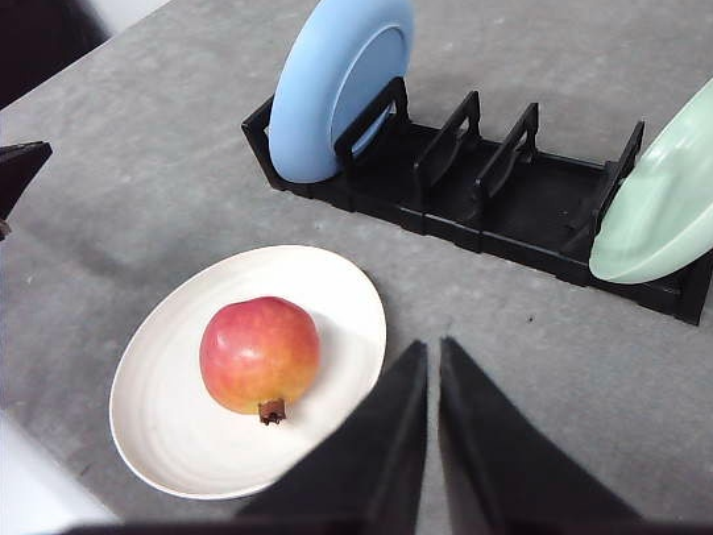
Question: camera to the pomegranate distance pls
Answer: about 38.4 cm

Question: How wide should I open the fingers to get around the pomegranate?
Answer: about 7.8 cm

